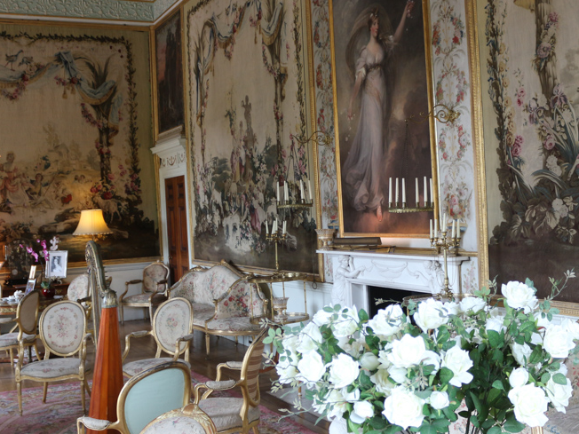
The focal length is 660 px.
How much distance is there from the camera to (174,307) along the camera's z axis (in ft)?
20.7

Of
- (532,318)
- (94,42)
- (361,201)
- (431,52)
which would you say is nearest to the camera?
(532,318)

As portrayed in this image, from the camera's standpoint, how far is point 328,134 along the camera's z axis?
6881mm

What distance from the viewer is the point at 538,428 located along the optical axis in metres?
2.53

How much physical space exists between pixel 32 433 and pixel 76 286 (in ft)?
11.9

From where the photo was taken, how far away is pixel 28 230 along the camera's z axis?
11.2 metres

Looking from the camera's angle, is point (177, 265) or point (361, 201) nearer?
point (361, 201)

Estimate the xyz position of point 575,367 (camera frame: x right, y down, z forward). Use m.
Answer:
(1.73, 0.92, 3.95)

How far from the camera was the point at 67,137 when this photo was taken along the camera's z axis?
38.0ft

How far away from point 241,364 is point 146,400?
1.00 metres

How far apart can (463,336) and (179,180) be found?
1021 centimetres

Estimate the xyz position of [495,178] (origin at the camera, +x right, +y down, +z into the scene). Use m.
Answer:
(1.48, -0.28, 4.72)

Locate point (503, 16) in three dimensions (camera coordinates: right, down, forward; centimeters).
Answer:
(149, -140, 458)

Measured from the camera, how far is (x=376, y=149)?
240 inches

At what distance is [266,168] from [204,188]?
2252 millimetres

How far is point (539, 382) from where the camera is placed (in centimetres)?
144

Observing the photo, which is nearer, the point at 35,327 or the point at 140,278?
the point at 35,327

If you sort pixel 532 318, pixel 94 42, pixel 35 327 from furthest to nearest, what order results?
pixel 94 42
pixel 35 327
pixel 532 318

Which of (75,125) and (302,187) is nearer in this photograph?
(302,187)

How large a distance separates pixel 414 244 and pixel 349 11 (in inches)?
94.0

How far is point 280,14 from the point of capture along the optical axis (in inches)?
307

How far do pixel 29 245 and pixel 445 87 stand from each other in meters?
8.07

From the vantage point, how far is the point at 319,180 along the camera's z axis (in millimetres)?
7063
